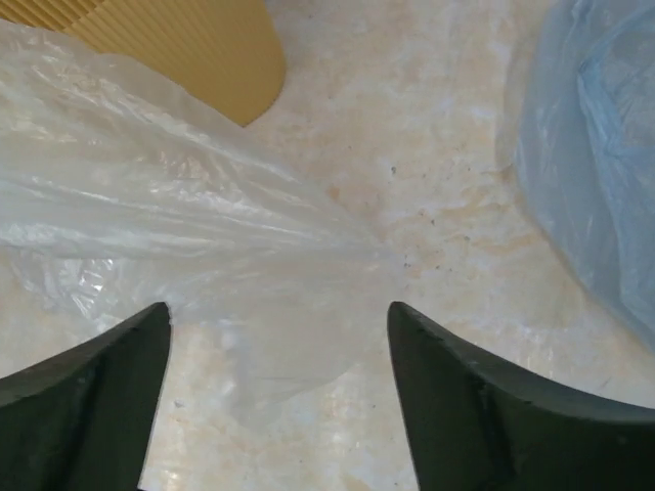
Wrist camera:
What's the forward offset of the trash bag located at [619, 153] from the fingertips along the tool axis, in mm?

161 millimetres ahead.

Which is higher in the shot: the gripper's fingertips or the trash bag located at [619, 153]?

In the shot, the trash bag located at [619, 153] appears higher than the gripper's fingertips.

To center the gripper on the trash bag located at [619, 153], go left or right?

Pretty sure it's right.

